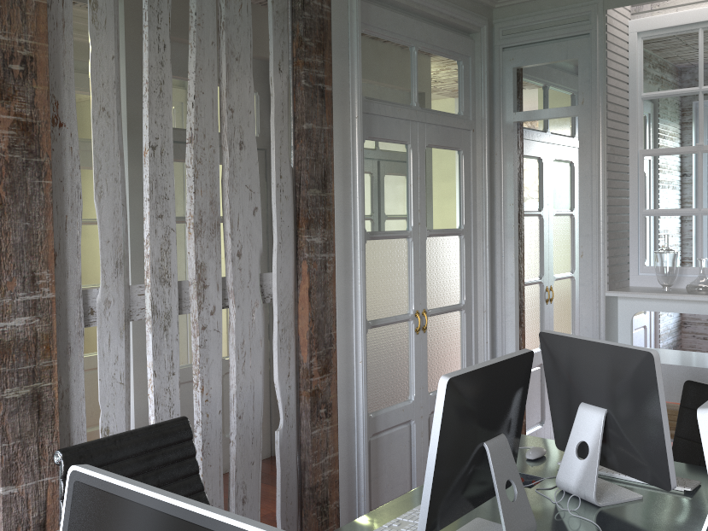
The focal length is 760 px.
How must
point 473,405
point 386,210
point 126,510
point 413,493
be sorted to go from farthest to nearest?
1. point 386,210
2. point 413,493
3. point 473,405
4. point 126,510

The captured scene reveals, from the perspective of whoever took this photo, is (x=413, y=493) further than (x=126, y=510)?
Yes

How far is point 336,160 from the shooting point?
10.5 ft

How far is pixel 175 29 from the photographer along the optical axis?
14.1 ft

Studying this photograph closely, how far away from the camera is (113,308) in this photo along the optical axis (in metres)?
2.42

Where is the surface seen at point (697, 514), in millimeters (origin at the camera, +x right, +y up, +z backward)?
(990, -717, -2207)

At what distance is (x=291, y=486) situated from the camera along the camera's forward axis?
3.10 m

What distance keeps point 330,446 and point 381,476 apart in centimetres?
51

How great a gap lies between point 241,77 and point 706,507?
212 cm

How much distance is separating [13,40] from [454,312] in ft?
8.77

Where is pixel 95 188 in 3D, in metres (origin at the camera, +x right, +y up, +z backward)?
(-0.81, 0.24, -2.35)

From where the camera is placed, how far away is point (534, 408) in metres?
4.91

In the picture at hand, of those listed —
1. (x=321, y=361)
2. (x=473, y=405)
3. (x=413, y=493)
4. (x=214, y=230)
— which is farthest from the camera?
(x=321, y=361)

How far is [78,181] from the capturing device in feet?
7.56

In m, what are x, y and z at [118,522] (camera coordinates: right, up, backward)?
(-0.35, -0.38, -1.12)

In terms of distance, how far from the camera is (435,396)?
3947 mm

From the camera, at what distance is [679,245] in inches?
159

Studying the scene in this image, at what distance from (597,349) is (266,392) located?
3.16 meters

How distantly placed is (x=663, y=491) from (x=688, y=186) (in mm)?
2123

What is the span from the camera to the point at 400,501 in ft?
7.68

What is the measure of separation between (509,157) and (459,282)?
0.77 meters

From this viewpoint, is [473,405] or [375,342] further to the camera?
[375,342]

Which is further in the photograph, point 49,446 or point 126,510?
point 49,446
